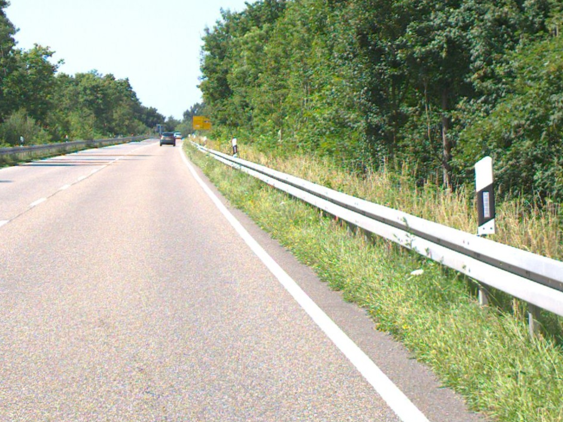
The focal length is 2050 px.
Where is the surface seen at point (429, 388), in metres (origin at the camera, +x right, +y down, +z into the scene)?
(0.89, 1.06, 12.44)

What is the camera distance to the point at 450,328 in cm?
1396

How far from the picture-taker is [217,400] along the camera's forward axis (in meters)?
11.8

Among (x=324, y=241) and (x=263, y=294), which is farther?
(x=324, y=241)

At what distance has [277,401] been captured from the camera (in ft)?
38.5

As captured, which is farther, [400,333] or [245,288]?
[245,288]

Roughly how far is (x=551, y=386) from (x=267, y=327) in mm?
5850

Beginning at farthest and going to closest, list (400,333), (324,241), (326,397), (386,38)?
(386,38), (324,241), (400,333), (326,397)

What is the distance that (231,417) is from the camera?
11.2 m

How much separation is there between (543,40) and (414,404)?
25820 millimetres

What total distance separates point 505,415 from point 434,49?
32.8 meters

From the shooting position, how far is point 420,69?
45.9 m

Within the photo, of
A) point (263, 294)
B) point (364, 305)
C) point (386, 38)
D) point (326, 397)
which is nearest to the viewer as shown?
point (326, 397)

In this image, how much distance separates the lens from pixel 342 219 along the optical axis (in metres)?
28.9

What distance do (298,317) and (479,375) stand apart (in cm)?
537

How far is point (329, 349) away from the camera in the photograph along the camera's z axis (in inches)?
576

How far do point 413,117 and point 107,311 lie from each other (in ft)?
109

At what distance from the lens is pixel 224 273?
2230cm

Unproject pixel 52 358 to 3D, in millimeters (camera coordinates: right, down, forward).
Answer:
(-1544, 991, 13846)

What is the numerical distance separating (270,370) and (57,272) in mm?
9154

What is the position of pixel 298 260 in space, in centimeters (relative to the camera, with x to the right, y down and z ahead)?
(20, 59, 2447)

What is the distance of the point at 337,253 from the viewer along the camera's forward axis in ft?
75.0

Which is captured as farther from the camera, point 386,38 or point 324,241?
point 386,38
